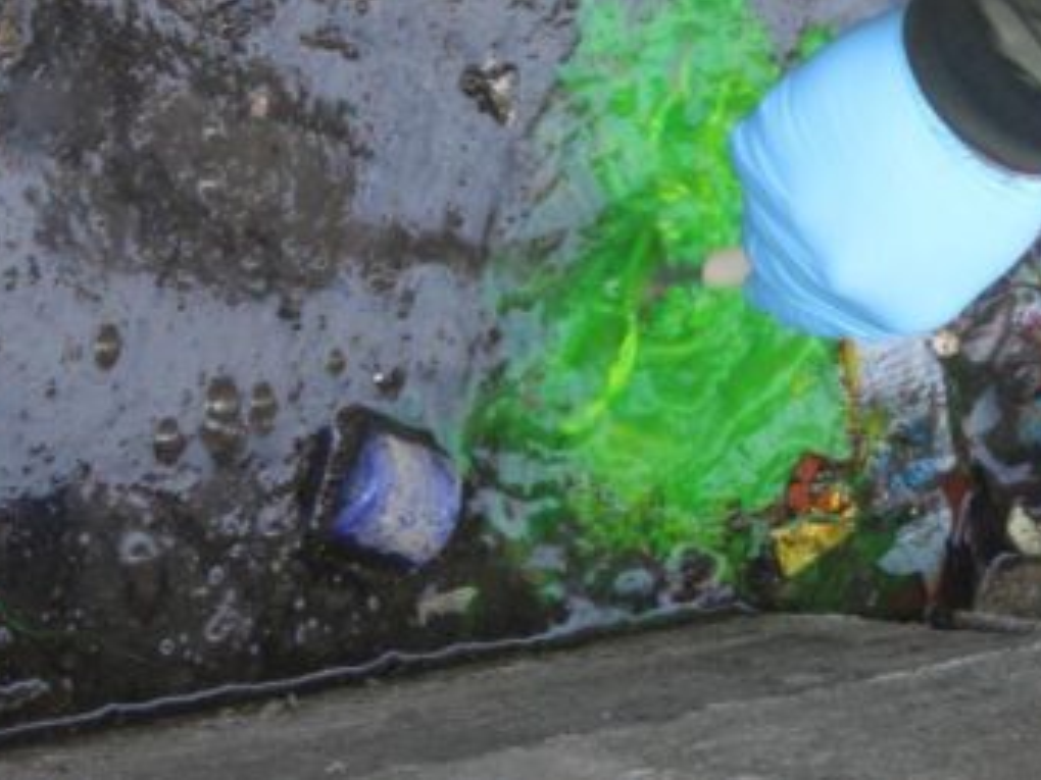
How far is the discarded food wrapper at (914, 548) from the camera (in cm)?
248.4
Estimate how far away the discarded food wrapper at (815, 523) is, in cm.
245.5
